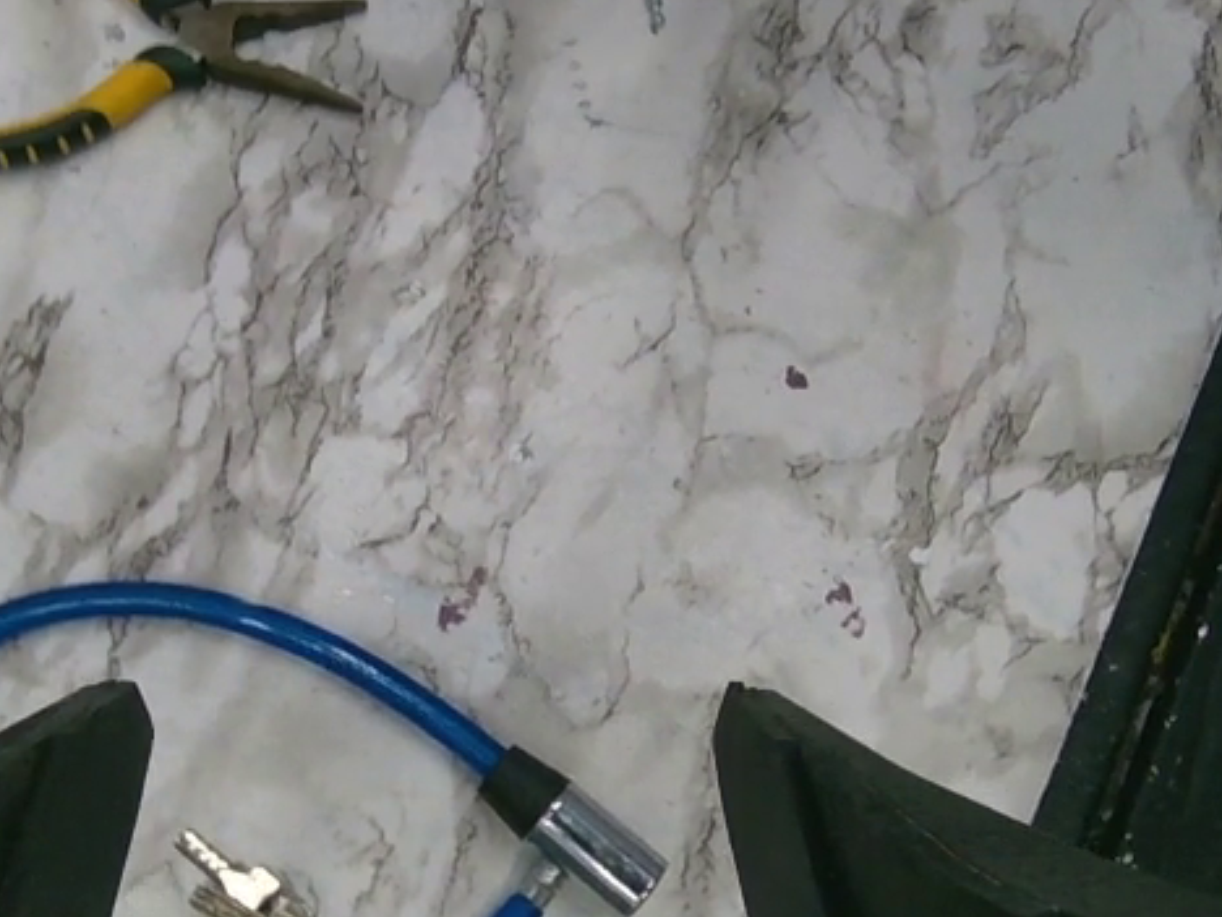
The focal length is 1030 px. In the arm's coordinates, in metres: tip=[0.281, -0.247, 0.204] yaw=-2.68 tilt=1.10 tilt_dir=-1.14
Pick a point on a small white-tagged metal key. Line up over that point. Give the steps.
Small white-tagged metal key: pixel (249, 900)
Spot straight below the gripper: (413, 774)
Gap right in the image ≈ -0.051 m
Gap up in the image ≈ -0.039 m
Image right, in the arm's axes = (cos(yaw), sin(yaw)) = (cos(-2.68), sin(-2.68)) = (-0.895, -0.445)
Image up, in the arm's axes = (-sin(yaw), cos(yaw)) = (0.445, -0.895)
Move = gap right × image right + gap up × image up = -0.051 × (-0.895, -0.445) + (-0.039) × (0.445, -0.895) = (0.028, 0.058) m
Target = tip + move = (0.281, -0.247) + (0.028, 0.058) = (0.309, -0.189) m
Distance to move = √(0.028² + 0.058²) = 0.064 m
Lined up before moving (within 0.02 m)? 0.064 ≥ 0.02, so no
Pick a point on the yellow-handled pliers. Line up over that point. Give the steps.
Yellow-handled pliers: pixel (210, 24)
Spot straight below the gripper: (413, 774)
Gap right in the image ≈ -0.077 m
Gap up in the image ≈ 0.259 m
Image right, in the arm's axes = (cos(yaw), sin(yaw)) = (cos(-2.68), sin(-2.68)) = (-0.895, -0.445)
Image up, in the arm's axes = (-sin(yaw), cos(yaw)) = (0.445, -0.895)
Move = gap right × image right + gap up × image up = -0.077 × (-0.895, -0.445) + 0.259 × (0.445, -0.895) = (0.184, -0.198) m
Target = tip + move = (0.281, -0.247) + (0.184, -0.198) = (0.465, -0.445) m
Distance to move = √(0.184² + (-0.198)²) = 0.270 m
Lined up before moving (within 0.02 m)? 0.270 ≥ 0.02, so no
